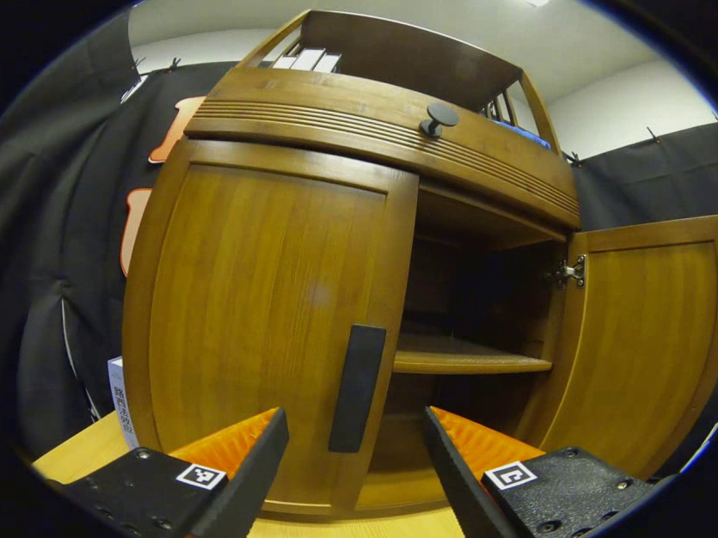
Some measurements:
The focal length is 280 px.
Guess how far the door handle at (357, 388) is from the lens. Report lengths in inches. 8.6 in.
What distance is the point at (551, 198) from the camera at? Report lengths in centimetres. 31.9 cm.
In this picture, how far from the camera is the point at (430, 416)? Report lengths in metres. 0.130 m.
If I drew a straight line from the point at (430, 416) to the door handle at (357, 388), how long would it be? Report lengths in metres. 0.099 m.
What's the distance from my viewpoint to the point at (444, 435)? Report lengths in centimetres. 10.6 cm.
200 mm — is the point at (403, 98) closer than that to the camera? No.
